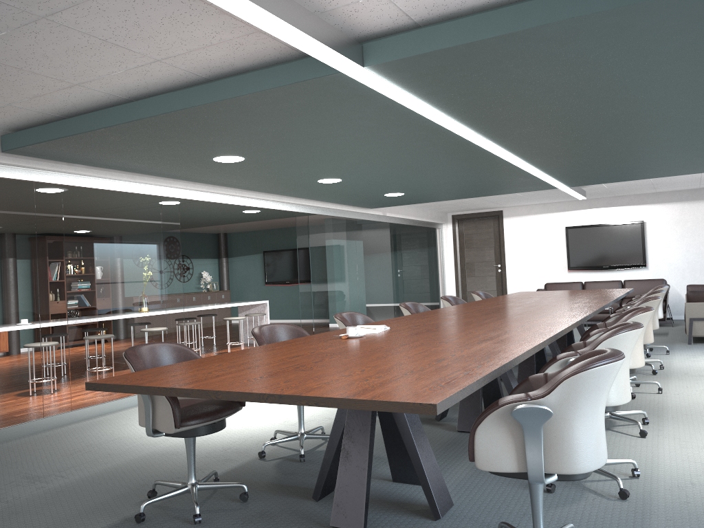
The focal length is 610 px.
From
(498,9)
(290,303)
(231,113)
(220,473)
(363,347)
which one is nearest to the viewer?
(498,9)

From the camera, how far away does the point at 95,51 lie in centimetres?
295

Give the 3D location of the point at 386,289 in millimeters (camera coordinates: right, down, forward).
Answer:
(564, 407, 9898)

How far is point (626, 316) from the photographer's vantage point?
365 centimetres

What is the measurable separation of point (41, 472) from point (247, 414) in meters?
1.57

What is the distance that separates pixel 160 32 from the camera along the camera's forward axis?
9.07 ft

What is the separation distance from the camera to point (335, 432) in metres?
2.81

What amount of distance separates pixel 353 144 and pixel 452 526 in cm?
293

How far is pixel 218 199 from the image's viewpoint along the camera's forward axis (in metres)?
6.42

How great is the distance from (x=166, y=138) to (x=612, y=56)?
2.78m

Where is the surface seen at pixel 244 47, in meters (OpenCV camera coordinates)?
(-0.53, -1.06, 2.99)

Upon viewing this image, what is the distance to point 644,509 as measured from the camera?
2.58 m

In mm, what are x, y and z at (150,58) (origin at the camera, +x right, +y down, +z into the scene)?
(-1016, -1037, 3070)

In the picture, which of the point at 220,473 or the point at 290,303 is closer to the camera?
the point at 220,473

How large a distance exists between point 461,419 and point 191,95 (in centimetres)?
257

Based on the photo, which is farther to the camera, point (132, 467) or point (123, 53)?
point (132, 467)

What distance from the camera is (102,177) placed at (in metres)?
5.08

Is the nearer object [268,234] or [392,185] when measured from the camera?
[392,185]

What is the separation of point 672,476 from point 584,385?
4.99ft

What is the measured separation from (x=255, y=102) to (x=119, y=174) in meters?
2.34

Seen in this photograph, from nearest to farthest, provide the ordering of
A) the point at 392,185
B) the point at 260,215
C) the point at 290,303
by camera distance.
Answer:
the point at 392,185 < the point at 260,215 < the point at 290,303

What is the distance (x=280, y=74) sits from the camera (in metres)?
3.13

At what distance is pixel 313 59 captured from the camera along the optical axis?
3029 mm
